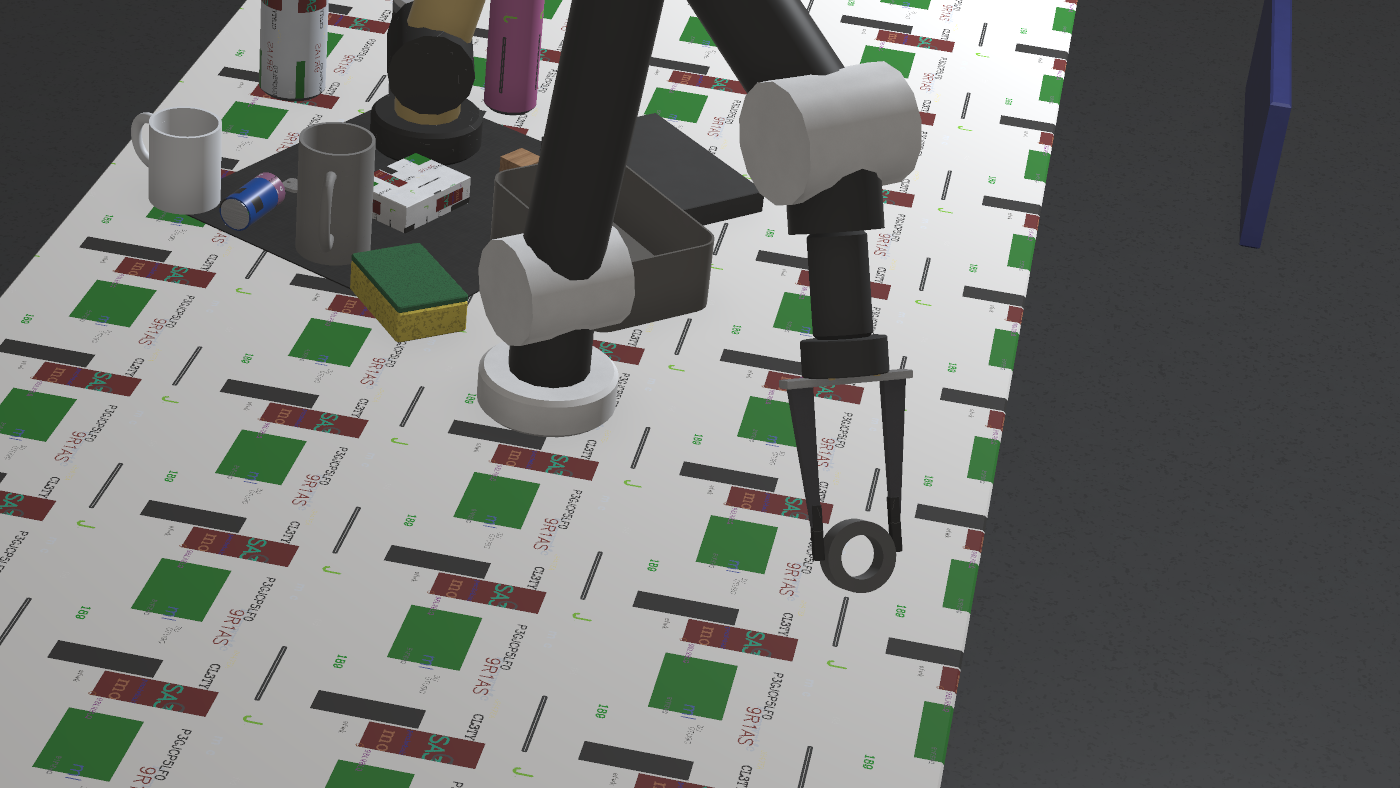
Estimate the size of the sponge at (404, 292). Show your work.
True span ≈ 8.7 cm
Edge pixels: (360, 300), (457, 284)
Apparent span = √((457 - 360)² + (300 - 284)²) = 98 px
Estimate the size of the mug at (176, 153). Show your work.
True span ≈ 10.1 cm
Edge pixels: (176, 107), (176, 213)
Apparent span = 213 - 107 = 106 px
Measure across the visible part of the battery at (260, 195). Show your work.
True span ≈ 6.6 cm
Edge pixels: (224, 221), (280, 181)
Apparent span = √((280 - 224)² + (221 - 181)²) = 69 px
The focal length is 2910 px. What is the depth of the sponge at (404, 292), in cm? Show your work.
Distance = focal length × true span / apparent span = 2910 × 8.7 / 98 = 258.3 cm
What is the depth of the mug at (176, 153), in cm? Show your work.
Distance = focal length × true span / apparent span = 2910 × 10.1 / 106 = 277.3 cm
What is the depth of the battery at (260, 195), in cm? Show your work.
Distance = focal length × true span / apparent span = 2910 × 6.6 / 69 = 278.3 cm
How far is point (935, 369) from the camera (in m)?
2.56
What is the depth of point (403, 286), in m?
2.51
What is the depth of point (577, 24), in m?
2.20
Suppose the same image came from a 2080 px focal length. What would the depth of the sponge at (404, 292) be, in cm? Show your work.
Distance = focal length × true span / apparent span = 2080 × 8.7 / 98 = 184.7 cm
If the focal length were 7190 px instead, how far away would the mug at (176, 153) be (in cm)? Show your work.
Distance = focal length × true span / apparent span = 7190 × 10.1 / 106 = 685.1 cm
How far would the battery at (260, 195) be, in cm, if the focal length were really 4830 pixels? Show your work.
Distance = focal length × true span / apparent span = 4830 × 6.6 / 69 = 462.0 cm
